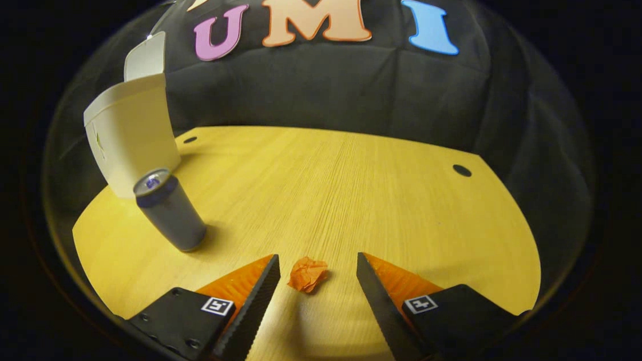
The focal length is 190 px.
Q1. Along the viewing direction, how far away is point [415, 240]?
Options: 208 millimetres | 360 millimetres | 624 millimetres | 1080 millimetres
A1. 208 millimetres

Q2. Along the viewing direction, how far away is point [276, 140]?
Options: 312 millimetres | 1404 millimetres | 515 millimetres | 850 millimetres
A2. 515 millimetres

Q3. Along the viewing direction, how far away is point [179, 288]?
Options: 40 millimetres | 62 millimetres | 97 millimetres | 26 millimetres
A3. 62 millimetres

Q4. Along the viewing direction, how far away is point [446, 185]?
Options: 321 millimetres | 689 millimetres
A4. 321 millimetres

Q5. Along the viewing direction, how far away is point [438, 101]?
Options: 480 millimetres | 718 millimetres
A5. 480 millimetres

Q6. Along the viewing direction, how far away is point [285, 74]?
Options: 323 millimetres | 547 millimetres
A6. 547 millimetres

